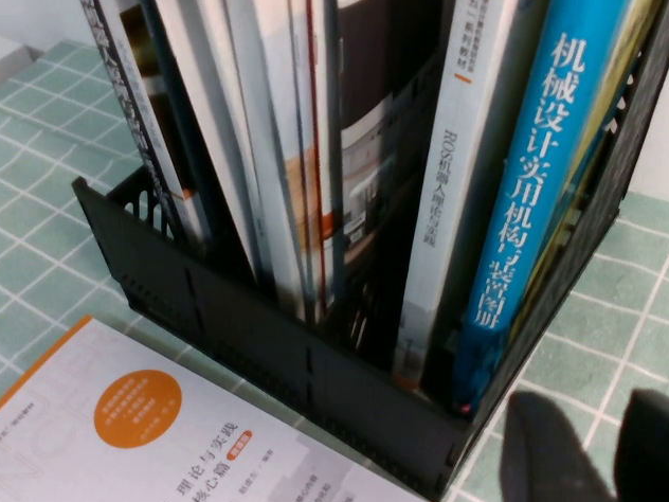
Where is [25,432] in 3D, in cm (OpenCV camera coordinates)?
(-17.6, 10.4, 36.4)

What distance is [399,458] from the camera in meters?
0.318

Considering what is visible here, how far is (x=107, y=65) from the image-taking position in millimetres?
286

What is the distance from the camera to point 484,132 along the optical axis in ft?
0.734

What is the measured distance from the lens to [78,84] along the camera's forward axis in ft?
2.113

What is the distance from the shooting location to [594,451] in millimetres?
348

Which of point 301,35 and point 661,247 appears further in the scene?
point 661,247

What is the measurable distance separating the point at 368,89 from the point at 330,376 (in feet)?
0.435

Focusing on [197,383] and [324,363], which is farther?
[197,383]

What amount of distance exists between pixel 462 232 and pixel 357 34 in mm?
92

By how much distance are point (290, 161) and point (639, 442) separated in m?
0.162

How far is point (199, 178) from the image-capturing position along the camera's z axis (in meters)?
0.317

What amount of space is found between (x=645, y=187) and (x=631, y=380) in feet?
0.534

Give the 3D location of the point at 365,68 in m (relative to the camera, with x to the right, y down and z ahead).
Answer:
(0.011, -0.066, 0.233)

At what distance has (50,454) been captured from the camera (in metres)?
0.354

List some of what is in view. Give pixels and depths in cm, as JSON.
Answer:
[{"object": "book", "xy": [528, 176], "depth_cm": 21.9}, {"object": "holder", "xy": [259, 346], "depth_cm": 33.0}]

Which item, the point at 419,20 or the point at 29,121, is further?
the point at 29,121

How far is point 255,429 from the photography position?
0.355 m
